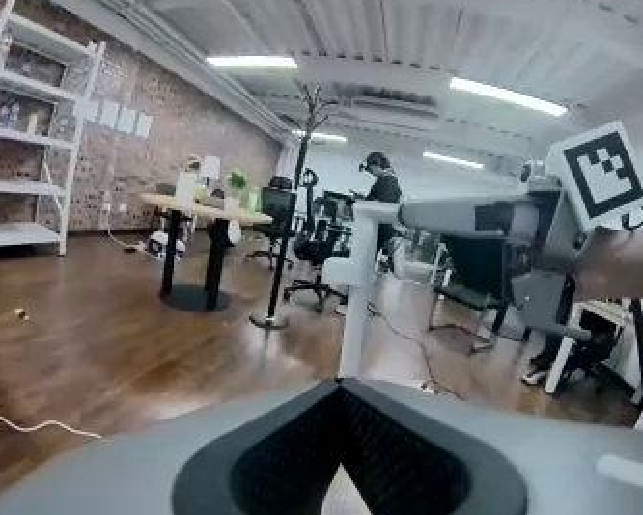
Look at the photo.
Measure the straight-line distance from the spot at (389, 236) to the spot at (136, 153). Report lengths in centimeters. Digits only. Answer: 345
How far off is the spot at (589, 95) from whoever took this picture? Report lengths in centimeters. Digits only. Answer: 243
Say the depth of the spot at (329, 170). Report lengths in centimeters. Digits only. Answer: 534
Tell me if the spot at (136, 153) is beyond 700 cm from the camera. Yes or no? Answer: No.
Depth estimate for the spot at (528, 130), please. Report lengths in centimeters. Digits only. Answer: 401
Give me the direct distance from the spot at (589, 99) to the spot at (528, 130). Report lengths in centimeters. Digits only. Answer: 153
